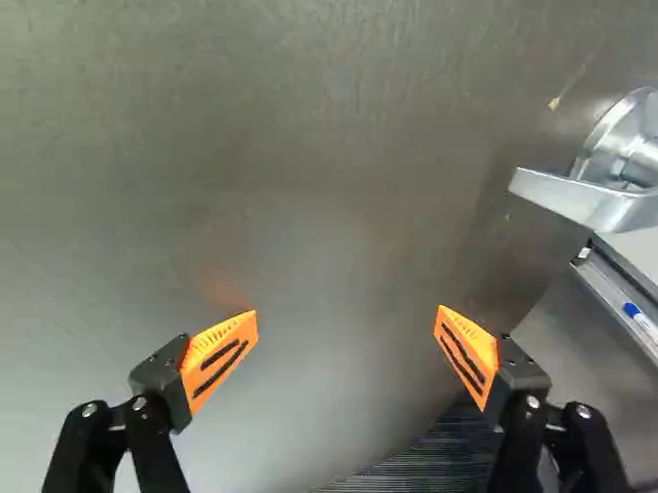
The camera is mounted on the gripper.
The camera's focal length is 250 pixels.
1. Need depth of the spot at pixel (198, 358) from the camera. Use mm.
~126 mm
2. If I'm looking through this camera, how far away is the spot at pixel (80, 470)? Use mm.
~76 mm
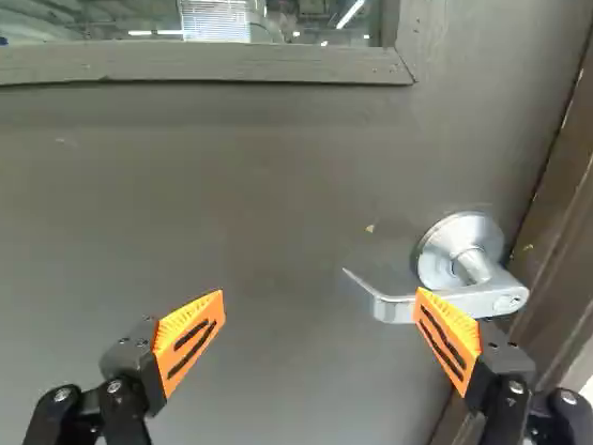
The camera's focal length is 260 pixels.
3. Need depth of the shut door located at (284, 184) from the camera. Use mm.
~203 mm
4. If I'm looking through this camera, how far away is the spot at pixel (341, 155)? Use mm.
~198 mm
